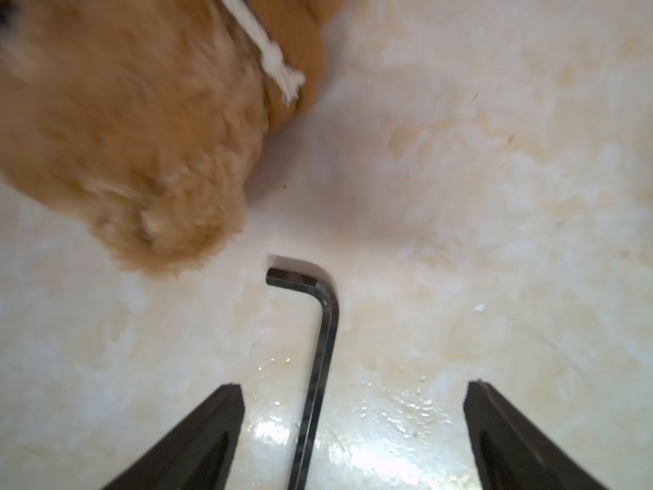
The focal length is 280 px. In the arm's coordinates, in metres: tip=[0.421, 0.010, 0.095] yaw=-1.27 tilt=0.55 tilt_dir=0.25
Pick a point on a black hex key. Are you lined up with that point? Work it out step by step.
Black hex key: at (323, 335)
Going straight down, the gripper lands at: (347, 339)
Gap right in the picture ≈ -0.015 m
Gap up in the picture ≈ 0.003 m
Picture right, in the arm's axes = (cos(yaw), sin(yaw)) = (cos(-1.27), sin(-1.27)) = (0.296, -0.955)
Picture up, in the arm's axes = (-sin(yaw), cos(yaw)) = (0.955, 0.296)
Move = gap right × picture right + gap up × picture up = -0.015 × (0.296, -0.955) + 0.003 × (0.955, 0.296) = (-0.002, 0.015) m
New position = tip + move = (0.421, 0.010) + (-0.002, 0.015) = (0.419, 0.025) m
Length of the move = √((-0.002)² + 0.015²) = 0.015 m
Lined up (within 0.02 m)? 0.015 < 0.02, so yes
